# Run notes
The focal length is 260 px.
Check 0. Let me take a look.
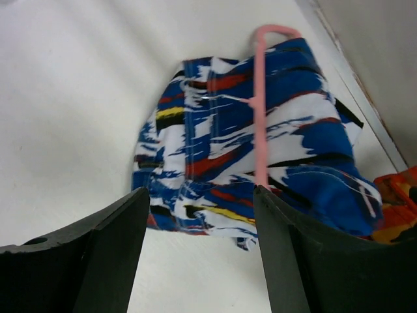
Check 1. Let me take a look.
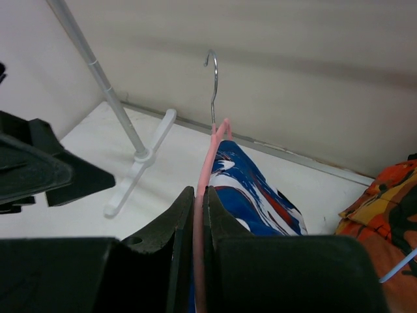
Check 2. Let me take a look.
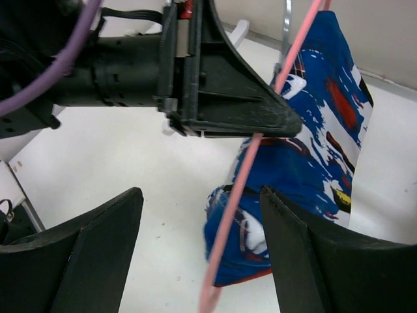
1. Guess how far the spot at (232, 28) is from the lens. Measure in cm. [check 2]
72.2 centimetres
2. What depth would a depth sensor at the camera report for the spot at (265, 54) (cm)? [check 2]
64.3 centimetres
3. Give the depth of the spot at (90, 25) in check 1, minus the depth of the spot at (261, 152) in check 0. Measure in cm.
45.3 centimetres
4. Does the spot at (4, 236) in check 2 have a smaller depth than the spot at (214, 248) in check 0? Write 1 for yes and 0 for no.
0
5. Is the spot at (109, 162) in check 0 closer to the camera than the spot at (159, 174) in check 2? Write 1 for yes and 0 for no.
1
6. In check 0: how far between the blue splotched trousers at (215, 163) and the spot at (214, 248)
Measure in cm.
17.2 centimetres
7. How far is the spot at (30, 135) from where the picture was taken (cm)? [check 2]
77.4 centimetres
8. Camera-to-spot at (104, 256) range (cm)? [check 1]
3.2 centimetres
